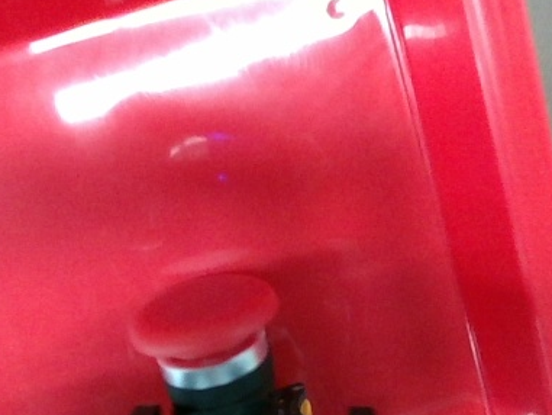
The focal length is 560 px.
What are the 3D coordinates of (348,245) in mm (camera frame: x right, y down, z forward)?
(22, 12, 168)

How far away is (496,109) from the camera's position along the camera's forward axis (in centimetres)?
13.7

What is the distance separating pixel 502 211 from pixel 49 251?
0.125 m

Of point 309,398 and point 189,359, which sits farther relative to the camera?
point 309,398

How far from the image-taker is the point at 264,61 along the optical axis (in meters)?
0.157

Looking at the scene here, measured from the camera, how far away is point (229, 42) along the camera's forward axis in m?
0.155

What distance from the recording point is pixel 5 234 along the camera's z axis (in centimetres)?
16.0

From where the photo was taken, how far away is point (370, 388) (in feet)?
0.577

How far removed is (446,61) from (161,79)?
77mm

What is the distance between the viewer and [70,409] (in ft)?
0.556

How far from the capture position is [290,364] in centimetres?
17.3

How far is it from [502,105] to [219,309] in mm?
87

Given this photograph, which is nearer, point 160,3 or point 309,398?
point 160,3

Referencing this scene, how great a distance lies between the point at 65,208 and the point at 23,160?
0.056ft

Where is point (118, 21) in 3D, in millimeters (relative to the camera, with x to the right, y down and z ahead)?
(-42, -50, 152)

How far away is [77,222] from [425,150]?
0.336ft

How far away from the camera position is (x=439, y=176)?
164 mm

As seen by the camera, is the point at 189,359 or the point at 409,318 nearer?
the point at 189,359

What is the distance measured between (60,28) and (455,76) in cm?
10.5

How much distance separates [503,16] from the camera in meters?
0.132

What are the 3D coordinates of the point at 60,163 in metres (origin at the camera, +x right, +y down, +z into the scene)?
(-0.060, -0.012, 0.157)
